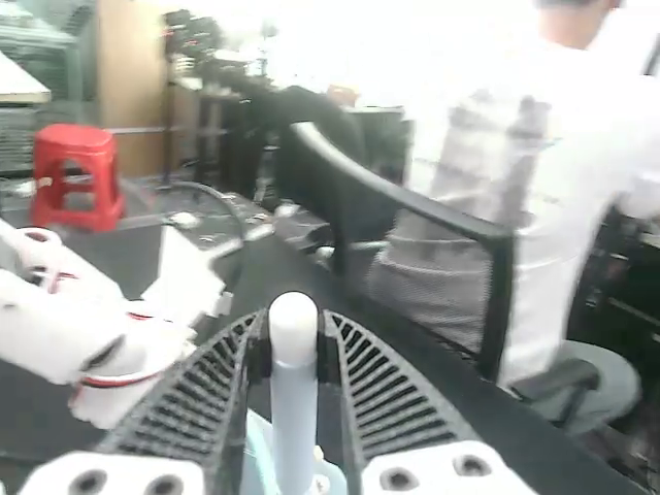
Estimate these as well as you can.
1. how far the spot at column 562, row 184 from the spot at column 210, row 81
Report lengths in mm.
roughly 2172 mm
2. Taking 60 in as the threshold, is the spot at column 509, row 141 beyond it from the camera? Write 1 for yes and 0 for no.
0
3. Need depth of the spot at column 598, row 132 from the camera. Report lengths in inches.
Estimated at 22.1 in.
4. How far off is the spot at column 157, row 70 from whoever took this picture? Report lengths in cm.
The depth is 245.1 cm.
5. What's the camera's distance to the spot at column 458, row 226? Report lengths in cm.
Its depth is about 61.2 cm.
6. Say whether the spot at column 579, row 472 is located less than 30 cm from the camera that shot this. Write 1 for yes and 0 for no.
0
